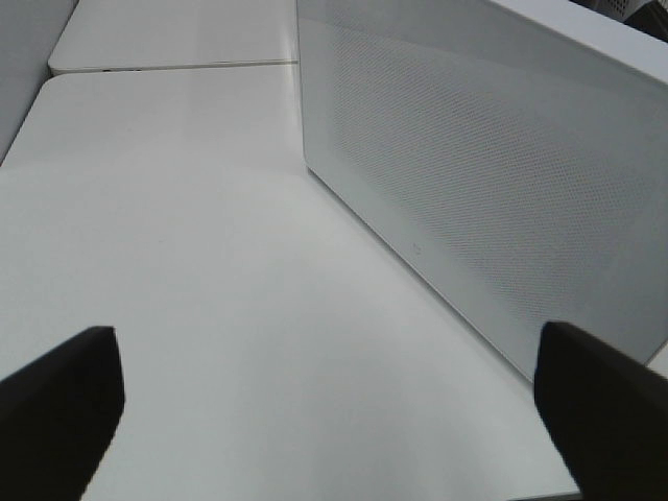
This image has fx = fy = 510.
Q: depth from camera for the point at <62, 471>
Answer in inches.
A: Looks like 3.8 inches.
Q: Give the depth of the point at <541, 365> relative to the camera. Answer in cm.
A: Its depth is about 12.0 centimeters.
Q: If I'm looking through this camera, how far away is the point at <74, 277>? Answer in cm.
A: Estimated at 45.2 centimeters.
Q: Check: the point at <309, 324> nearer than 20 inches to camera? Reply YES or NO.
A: YES
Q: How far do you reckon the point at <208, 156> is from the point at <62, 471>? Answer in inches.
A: They're about 19.2 inches apart.
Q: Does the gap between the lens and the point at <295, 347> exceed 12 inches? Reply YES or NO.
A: YES
